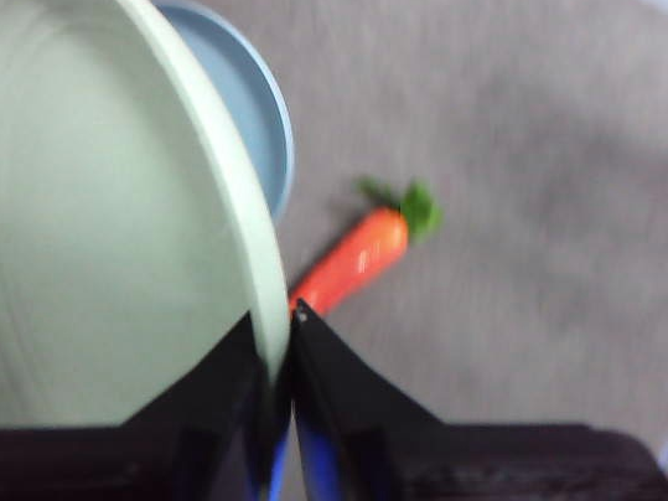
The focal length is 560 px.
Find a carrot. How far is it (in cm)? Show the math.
Position in the image: (402, 221)
Edge pixels: (299, 284), (423, 184)
Size in pixels = sqrt((423 - 299)**2 + (284 - 184)**2) = 159 px
True size ~ 13.9 cm
Depth = focal length * true size / size in pixels = 560 * 13.9 / 159 = 49.0 cm
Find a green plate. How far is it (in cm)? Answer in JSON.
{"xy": [102, 239], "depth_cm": 17.3}
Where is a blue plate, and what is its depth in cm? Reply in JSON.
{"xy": [248, 88], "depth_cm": 39.6}
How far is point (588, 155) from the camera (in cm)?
56.2
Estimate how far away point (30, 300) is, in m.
0.21
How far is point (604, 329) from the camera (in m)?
0.47
